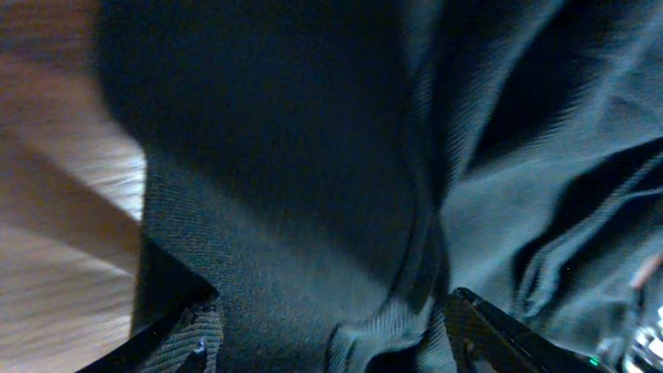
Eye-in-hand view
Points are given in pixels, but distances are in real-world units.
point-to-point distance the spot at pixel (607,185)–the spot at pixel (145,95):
19.7cm
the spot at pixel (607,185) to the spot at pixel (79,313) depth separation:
8.5cm
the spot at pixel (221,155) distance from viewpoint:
7.8cm
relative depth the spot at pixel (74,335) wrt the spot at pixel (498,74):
-2.6cm
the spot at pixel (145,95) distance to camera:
6.3cm
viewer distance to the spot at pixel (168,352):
6.5cm
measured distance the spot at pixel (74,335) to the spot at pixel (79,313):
0.7cm
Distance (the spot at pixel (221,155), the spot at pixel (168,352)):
4.2cm
